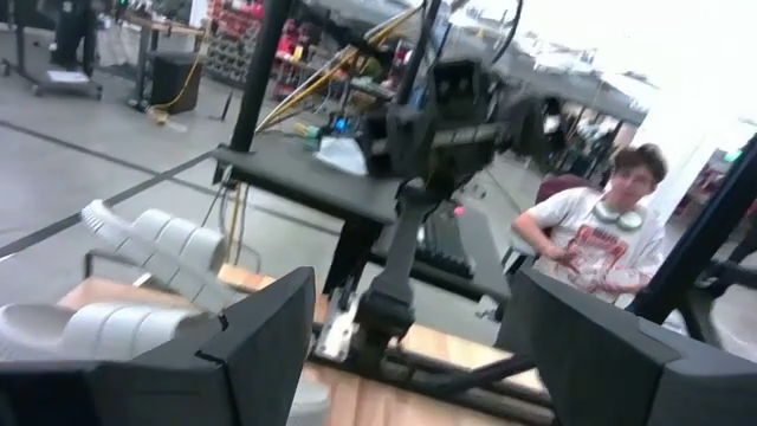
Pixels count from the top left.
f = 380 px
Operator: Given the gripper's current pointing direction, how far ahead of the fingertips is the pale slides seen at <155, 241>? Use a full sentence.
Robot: The pale slides seen at <155, 241> lie ahead of the gripper tips, along the gripper axis, by 0.208 meters.
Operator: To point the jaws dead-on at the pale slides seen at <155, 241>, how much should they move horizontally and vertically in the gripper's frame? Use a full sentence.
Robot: Aligning the claw with the pale slides seen at <155, 241> in the tool frame takes 0.209 meters to the left and 0.079 meters down.
